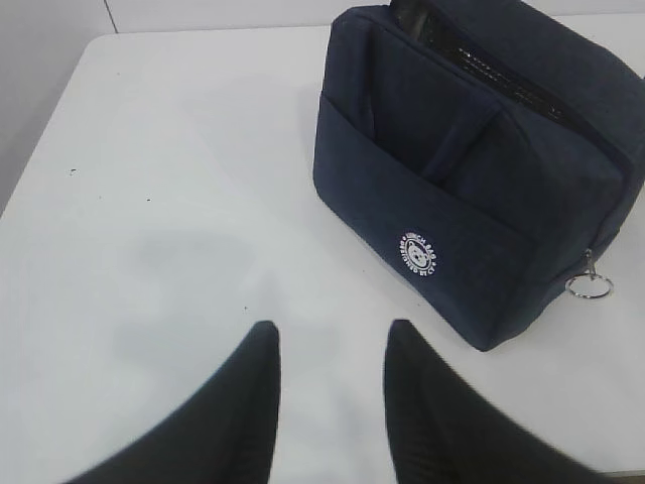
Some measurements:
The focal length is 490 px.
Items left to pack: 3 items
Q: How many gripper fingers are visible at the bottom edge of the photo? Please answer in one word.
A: Two
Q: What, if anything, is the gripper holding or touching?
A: The gripper is not holding or touching anything.
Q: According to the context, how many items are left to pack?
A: There are 3 items left to pack.
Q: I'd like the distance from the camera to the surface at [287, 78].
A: About 59.8 cm
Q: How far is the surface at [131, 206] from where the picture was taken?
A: About 46.7 cm
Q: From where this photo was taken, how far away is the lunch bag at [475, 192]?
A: About 30.9 cm
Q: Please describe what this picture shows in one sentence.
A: A dark navy fabric bag with a round white logo rests on a white surface, with two dark gripper fingers in the foreground.
